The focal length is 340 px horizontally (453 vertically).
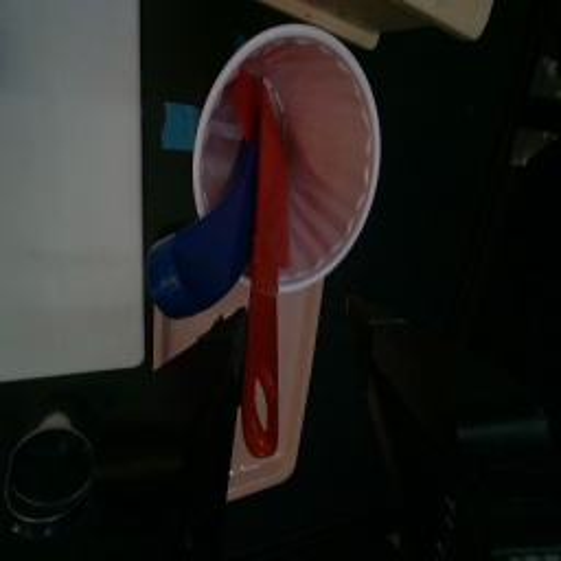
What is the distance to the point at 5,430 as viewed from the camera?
25.5 centimetres

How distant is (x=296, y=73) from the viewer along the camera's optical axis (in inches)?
7.65

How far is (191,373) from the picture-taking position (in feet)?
0.306

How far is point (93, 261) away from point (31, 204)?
0.145 ft

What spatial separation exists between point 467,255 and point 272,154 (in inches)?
10.95

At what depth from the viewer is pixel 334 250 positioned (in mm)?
198

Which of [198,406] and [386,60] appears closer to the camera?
[198,406]

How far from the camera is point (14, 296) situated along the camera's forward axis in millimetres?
228

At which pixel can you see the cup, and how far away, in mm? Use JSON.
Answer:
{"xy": [318, 154], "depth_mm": 217}

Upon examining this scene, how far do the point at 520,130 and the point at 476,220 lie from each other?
2.94 inches

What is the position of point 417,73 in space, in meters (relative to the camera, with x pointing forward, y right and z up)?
(0.289, 0.115, 0.132)

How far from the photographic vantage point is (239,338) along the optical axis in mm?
130

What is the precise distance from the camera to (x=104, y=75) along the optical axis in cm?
20.8

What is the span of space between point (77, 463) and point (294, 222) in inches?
8.78

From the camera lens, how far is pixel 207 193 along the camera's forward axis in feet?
0.533

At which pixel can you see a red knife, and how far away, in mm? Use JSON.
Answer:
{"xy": [261, 264], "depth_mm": 160}

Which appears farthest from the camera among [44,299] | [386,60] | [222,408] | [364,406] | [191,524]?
[364,406]

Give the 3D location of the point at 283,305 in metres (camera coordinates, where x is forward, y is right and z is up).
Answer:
(0.312, 0.001, -0.017)

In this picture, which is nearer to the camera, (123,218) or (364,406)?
(123,218)
